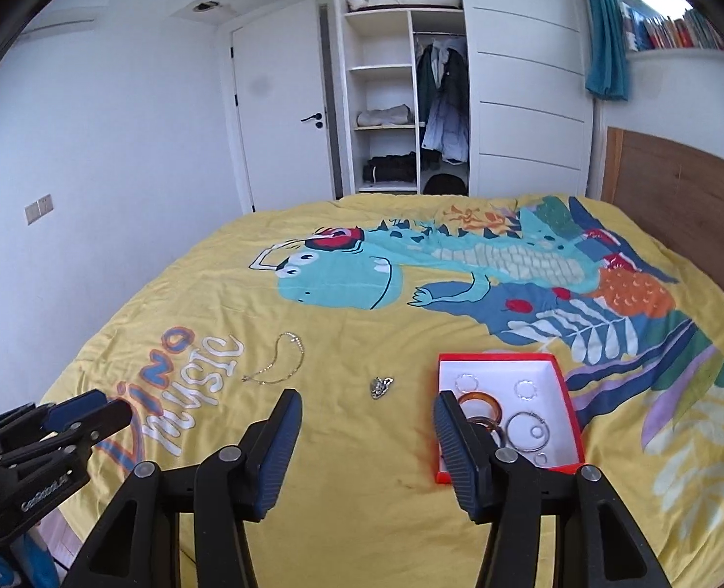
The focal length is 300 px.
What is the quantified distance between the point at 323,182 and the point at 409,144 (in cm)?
67.5

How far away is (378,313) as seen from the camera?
24.34 inches

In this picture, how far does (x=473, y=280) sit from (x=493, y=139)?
1120mm

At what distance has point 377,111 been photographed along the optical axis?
1670 millimetres

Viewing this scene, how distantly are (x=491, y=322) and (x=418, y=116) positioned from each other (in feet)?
4.50

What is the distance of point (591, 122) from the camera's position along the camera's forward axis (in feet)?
3.67

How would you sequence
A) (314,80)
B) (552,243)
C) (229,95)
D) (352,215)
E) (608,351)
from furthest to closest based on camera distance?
(229,95), (314,80), (352,215), (552,243), (608,351)

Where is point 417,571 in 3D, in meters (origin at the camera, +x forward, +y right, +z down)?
(0.217, 0.059, 0.297)

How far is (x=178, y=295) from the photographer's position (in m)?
0.77

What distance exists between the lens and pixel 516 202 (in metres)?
1.17

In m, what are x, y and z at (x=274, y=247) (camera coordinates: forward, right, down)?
(0.985, -0.295, -0.160)

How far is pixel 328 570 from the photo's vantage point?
0.23 m

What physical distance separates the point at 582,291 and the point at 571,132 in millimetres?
1235

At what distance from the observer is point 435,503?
0.29 meters

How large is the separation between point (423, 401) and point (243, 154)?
8.189ft

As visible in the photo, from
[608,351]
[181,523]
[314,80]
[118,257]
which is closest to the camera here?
[181,523]

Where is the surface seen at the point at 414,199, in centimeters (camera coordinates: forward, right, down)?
(126.1, 22.7, -41.4)

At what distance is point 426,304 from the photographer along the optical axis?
24.77 inches

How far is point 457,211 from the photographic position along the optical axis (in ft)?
3.71

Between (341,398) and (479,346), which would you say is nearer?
(341,398)

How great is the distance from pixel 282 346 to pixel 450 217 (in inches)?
31.87

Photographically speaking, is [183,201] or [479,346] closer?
[479,346]

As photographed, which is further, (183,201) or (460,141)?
(183,201)
